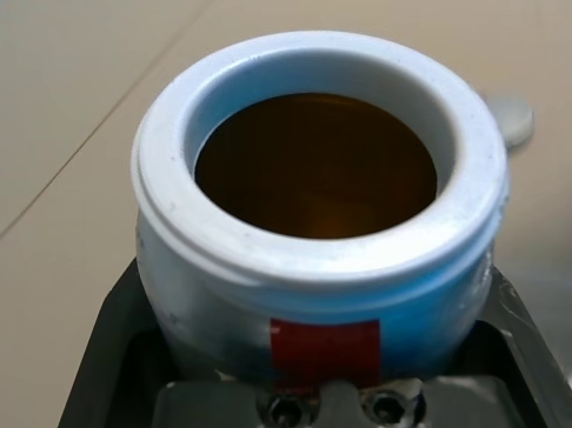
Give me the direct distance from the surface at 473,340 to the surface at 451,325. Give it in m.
They're about 0.015 m apart.
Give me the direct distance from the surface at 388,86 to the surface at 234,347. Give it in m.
They're about 0.047 m apart.
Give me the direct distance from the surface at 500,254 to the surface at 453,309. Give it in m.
They're about 0.238 m apart.
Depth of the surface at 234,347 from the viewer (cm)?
I'd say 6.9 cm.
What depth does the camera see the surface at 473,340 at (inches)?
It's 3.3 in away.
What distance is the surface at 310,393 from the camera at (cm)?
The camera is 6.7 cm from the surface at 310,393.
